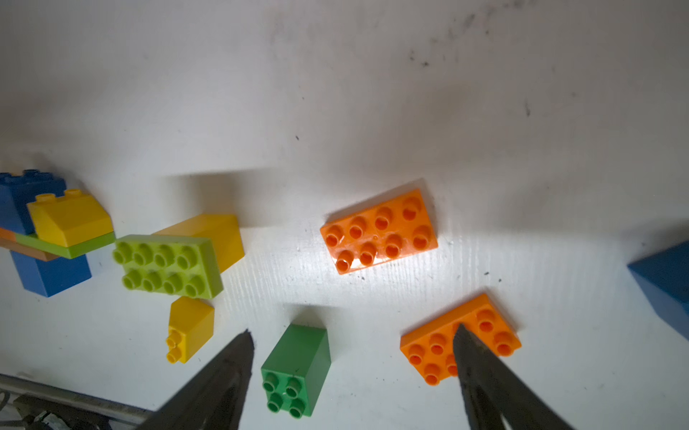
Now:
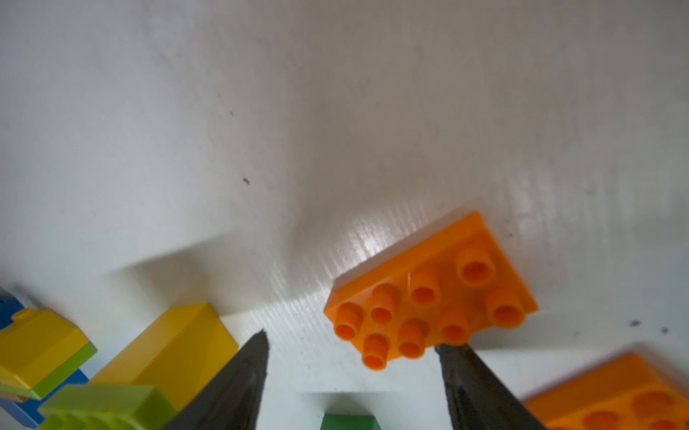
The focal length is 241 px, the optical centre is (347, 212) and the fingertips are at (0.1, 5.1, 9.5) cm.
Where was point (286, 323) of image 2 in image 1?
[288, 240]
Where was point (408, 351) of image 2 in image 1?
[364, 260]
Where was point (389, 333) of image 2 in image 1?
[356, 250]
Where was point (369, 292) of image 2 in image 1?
[350, 220]
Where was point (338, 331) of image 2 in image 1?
[326, 241]
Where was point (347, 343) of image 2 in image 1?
[325, 261]
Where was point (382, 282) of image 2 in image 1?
[359, 215]
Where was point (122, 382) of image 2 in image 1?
[182, 235]
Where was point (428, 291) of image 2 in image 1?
[384, 222]
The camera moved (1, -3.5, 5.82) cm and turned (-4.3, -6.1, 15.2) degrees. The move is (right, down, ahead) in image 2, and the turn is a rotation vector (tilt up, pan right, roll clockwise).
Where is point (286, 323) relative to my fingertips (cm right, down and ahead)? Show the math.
In image 1: (288, 240)
Lens distortion: small
Without the rotation = (288, 240) rotated by (4.3, 6.1, -15.2) degrees = (321, 232)
Parallax in y = 232 - 323 = -91 px
Pixels from centre = 232 - 212 = 20 px
Depth = (focal length * move down - pixels from centre * move ahead) / parallax = (241 * (-3.5) - 20 * 5.82) / (-91) = (-843.5 - 116.4) / (-91) = -959.9 / (-91) = 10.5 cm
Right of the camera ~ -2.6 cm
Down from the camera ~ 4.5 cm
From the fingertips = (right, down, depth) - fingertips = (-2.6, 4.5, 10.5) - (0.1, 5.1, 9.5) = (-2.7, -0.6, 1.0) cm
Is that point where the fingertips would close? maybe
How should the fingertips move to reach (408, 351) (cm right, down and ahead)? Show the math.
In image 1: (364, 260)
Lens distortion: small
Without the rotation = (364, 260) rotated by (4.3, 6.1, -15.2) degrees = (399, 233)
Parallax in y = 233 - 351 = -118 px
Pixels from centre = 233 - 212 = 21 px
Depth = (focal length * move down - pixels from centre * move ahead) / parallax = (241 * (-3.5) - 21 * 5.82) / (-118) = (-843.5 - 122.22) / (-118) = -965.72 / (-118) = 8.2 cm
Right of the camera ~ 2.1 cm
Down from the camera ~ 4.4 cm
From the fingertips = (right, down, depth) - fingertips = (2.1, 4.4, 8.2) - (0.1, 5.1, 9.5) = (2.0, -0.7, -1.3) cm
Is that point where the fingertips would close? maybe
